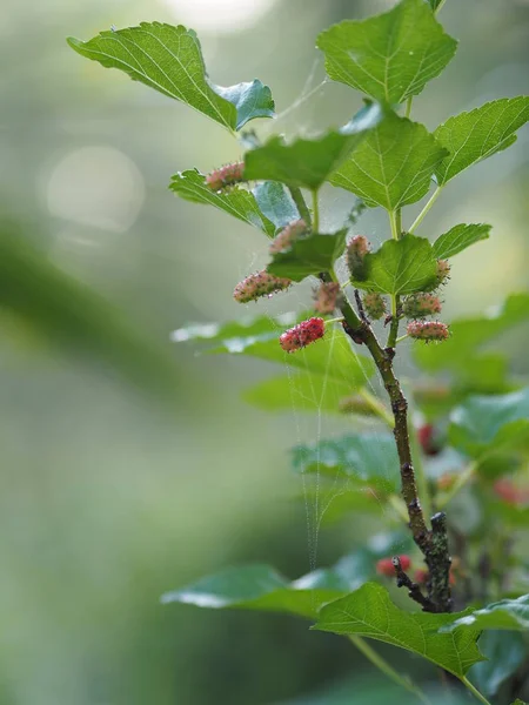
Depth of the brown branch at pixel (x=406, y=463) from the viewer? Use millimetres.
367mm.
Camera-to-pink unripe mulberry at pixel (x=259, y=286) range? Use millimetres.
358mm.
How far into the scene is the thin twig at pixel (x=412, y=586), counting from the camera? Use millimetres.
380mm.
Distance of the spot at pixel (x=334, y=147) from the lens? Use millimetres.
316mm.
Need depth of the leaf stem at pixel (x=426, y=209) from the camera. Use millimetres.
380mm.
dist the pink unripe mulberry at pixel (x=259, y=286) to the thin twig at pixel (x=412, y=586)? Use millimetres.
113mm.
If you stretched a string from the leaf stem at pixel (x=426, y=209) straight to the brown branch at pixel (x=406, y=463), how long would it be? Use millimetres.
85mm.
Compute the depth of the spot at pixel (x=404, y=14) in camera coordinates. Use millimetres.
333mm.
